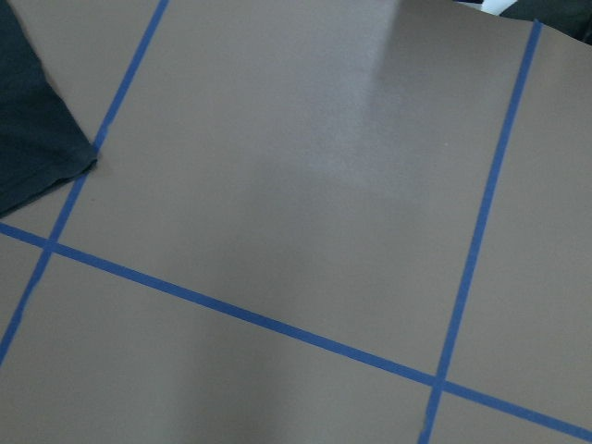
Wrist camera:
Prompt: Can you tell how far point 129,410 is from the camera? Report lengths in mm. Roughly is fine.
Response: ~394 mm

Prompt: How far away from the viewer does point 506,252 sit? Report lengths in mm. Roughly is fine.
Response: ~429 mm

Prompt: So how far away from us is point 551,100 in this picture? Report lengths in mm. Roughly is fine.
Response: ~462 mm

